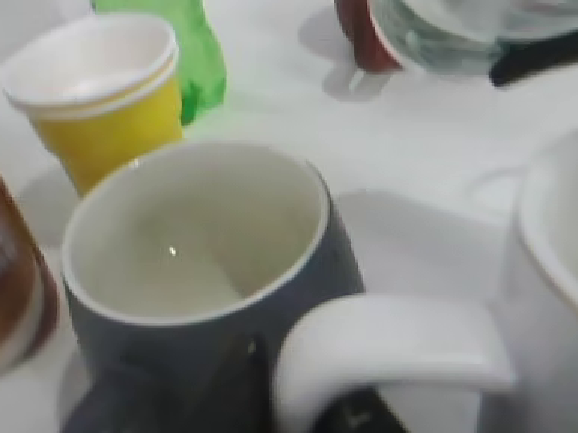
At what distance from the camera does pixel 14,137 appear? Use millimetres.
424

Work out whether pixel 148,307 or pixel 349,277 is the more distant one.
pixel 148,307

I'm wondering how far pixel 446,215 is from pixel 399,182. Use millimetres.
31

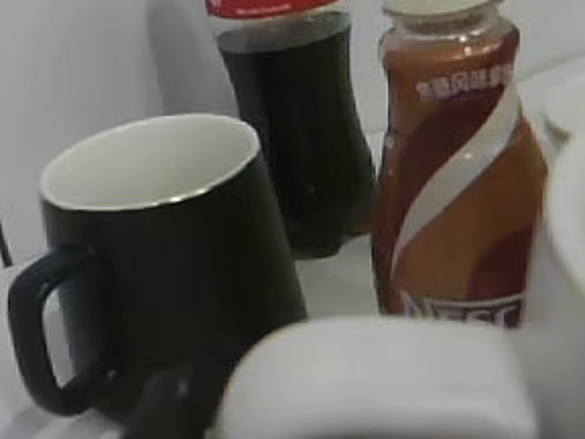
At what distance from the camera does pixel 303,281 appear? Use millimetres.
434

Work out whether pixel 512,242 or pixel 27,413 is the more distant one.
pixel 27,413

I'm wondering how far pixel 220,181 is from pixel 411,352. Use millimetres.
232

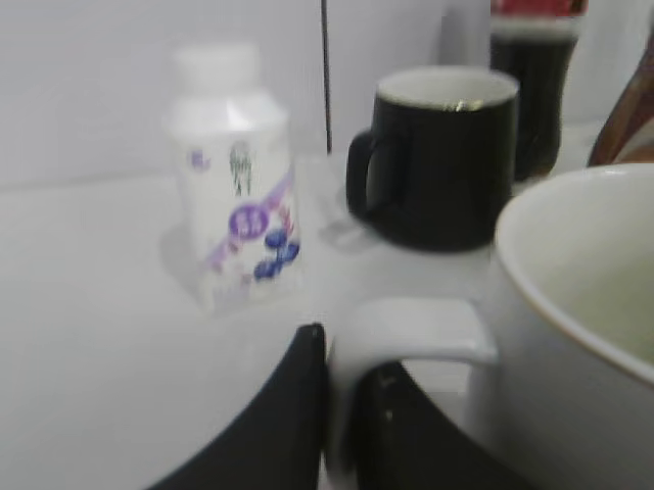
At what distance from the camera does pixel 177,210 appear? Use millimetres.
358

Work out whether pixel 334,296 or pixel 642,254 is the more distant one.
pixel 334,296

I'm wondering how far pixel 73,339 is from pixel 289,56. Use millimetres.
267

